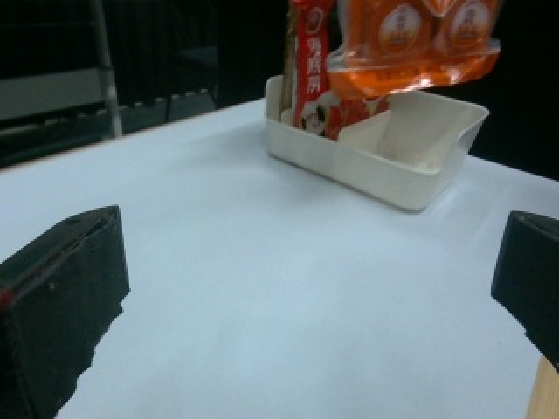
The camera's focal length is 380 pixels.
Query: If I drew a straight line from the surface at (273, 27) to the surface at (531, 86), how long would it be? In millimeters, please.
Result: Roughly 1001 mm
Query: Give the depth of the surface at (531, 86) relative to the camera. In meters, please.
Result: Roughly 0.621 m
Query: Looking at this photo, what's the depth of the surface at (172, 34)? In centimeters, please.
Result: Roughly 237.9 cm
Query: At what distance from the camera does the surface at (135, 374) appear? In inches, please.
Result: Roughly 8.8 in
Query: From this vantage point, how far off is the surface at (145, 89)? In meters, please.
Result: Roughly 2.429 m
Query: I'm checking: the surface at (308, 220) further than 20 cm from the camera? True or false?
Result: True
